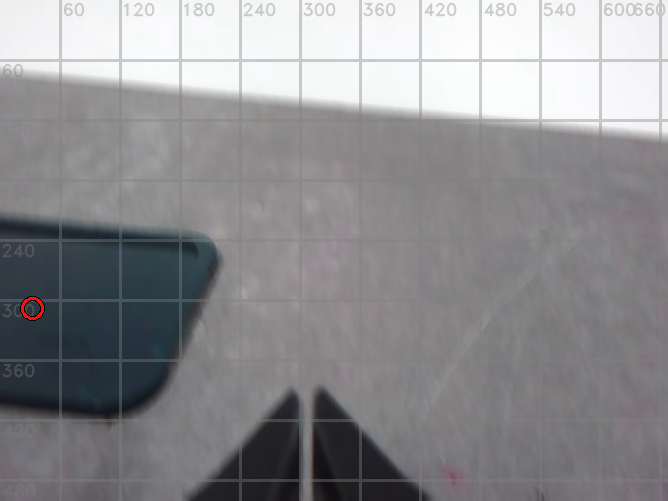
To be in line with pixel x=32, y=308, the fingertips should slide 15.6 centimeters to the left.
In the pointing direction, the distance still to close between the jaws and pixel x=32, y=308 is 19.3 centimeters.
